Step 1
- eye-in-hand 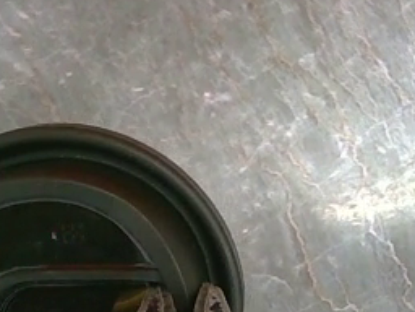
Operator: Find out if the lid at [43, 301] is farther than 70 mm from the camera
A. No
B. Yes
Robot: B
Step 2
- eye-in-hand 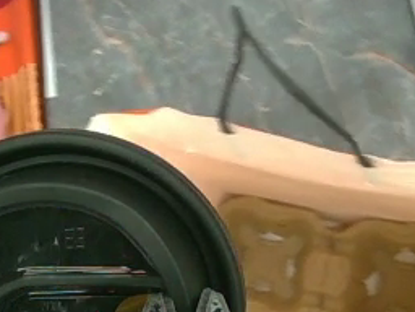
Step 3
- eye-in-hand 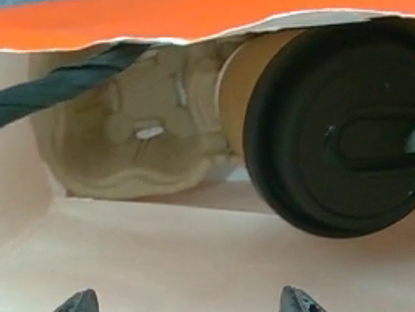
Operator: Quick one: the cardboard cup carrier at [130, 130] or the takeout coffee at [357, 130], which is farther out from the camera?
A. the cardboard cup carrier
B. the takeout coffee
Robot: A
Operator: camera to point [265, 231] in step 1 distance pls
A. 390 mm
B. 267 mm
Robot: B
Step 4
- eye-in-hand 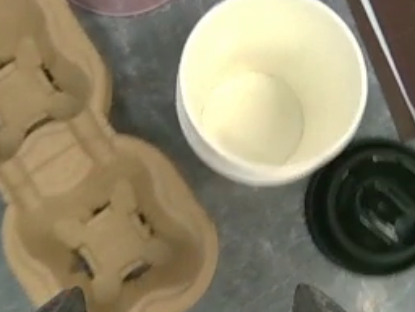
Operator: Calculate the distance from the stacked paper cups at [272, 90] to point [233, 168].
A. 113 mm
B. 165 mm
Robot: A
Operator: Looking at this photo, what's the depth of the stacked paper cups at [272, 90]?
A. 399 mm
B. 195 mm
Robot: A
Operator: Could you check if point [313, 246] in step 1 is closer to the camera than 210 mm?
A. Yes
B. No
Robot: B
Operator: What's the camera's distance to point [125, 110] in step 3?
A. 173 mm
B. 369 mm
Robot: B
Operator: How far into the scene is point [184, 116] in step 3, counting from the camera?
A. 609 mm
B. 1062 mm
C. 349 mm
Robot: C
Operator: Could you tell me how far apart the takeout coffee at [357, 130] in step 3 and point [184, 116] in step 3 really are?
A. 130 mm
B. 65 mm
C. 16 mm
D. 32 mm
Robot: A
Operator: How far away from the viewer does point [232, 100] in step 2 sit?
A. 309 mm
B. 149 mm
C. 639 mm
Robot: C
